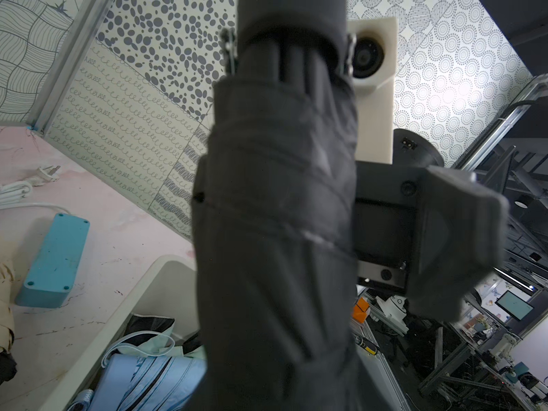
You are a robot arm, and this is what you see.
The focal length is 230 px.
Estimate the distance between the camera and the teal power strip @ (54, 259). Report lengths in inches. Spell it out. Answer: Thirteen inches.
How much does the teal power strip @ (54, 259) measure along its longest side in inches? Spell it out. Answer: Six inches.
